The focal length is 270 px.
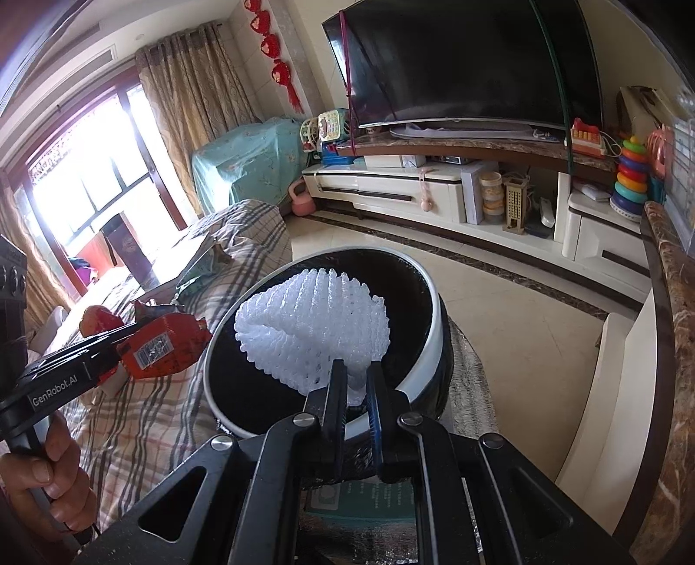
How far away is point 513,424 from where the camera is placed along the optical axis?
0.497m

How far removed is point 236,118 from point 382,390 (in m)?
2.856

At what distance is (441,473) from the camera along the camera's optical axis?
5.4cm

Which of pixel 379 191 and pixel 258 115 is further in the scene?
pixel 258 115

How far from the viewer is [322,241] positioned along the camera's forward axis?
145.1 centimetres

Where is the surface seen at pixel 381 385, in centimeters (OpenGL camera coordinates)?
(1.1, -3.3, -9.9)

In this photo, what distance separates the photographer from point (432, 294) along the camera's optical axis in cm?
17.8

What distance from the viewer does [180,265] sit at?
415mm

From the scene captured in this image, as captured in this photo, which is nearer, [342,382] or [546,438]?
[342,382]

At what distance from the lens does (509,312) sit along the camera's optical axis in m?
0.734

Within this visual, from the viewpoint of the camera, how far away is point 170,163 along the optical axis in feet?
5.896

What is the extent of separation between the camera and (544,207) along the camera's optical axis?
0.802 m

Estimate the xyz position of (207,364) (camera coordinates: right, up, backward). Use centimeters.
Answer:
(-12.3, -5.6, -19.7)

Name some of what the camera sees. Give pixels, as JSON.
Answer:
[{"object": "white foam fruit net", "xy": [313, 317]}]

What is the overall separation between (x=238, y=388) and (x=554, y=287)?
960 mm

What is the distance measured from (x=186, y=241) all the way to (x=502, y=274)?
98.9 centimetres

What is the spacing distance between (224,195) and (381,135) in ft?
3.710

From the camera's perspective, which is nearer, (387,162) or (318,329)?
(318,329)
